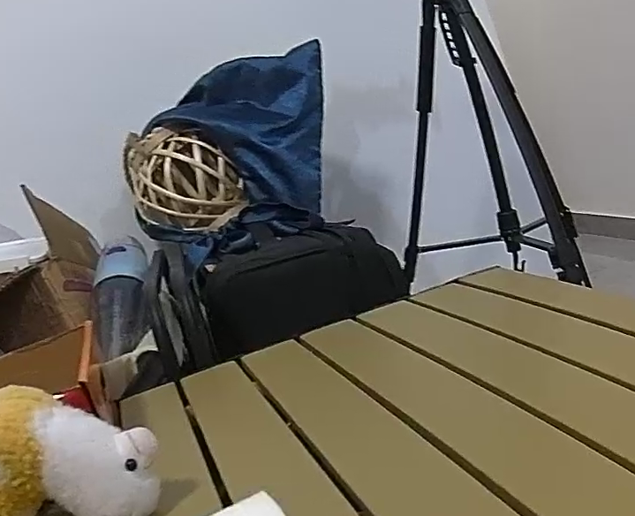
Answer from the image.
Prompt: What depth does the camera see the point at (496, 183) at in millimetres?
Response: Maybe 1058 mm.

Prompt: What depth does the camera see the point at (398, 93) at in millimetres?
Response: Maybe 1299 mm.

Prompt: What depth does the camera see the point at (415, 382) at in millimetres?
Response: Maybe 442 mm.

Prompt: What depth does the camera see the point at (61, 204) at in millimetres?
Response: Maybe 1111 mm.

